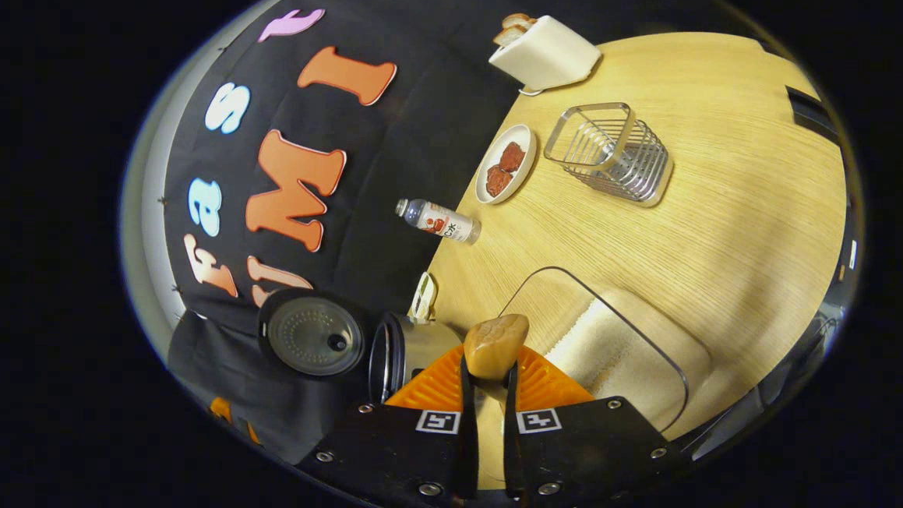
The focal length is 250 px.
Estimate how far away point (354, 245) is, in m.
0.713
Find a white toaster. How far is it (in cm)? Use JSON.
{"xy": [542, 52], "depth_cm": 30.5}
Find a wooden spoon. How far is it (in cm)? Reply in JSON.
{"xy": [495, 346], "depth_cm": 10.0}
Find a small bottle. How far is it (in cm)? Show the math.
Pixel: (438, 221)
Edges: (397, 206), (477, 233)
Apparent size = sqrt((477 - 397)**2 + (233 - 206)**2) = 84 px
Actual size ~ 18.0 cm
Depth = focal length * actual size / apparent size = 250 * 18.0 / 84 = 53.6 cm
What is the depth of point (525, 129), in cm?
47.5
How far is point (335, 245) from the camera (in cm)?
69.1
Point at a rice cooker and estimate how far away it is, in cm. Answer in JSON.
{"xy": [406, 344], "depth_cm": 27.7}
